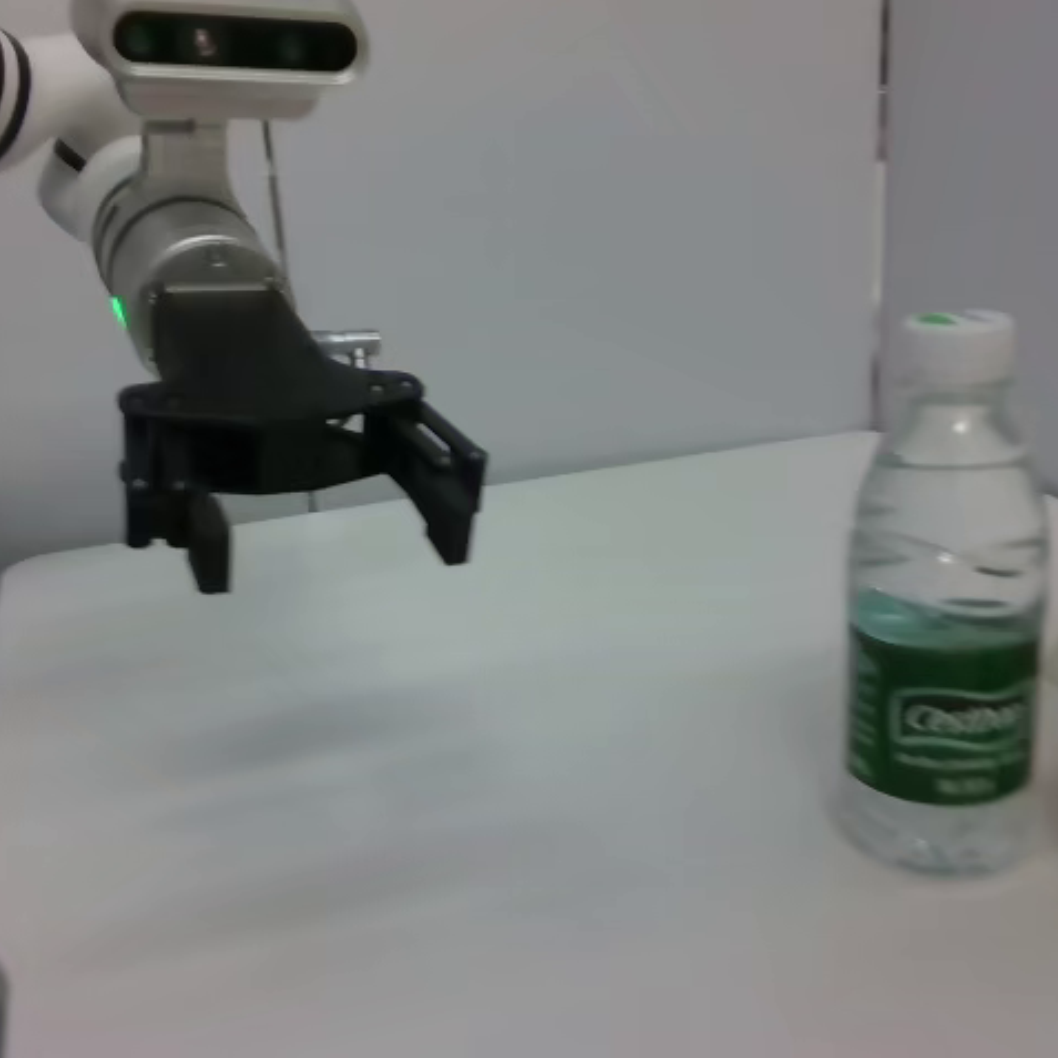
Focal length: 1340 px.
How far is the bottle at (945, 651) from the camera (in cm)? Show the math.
Actual size ≈ 18.2 cm
Edges: (937, 873), (958, 314)
Size in pixels = √((958 - 937)² + (873 - 314)²) = 559 px
Distance from the camera = focal length · actual size / size in pixels = 1340 · 18.2 / 559 = 43.6 cm
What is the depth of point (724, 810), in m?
0.488
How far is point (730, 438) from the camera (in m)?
0.950
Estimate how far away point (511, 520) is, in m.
0.829
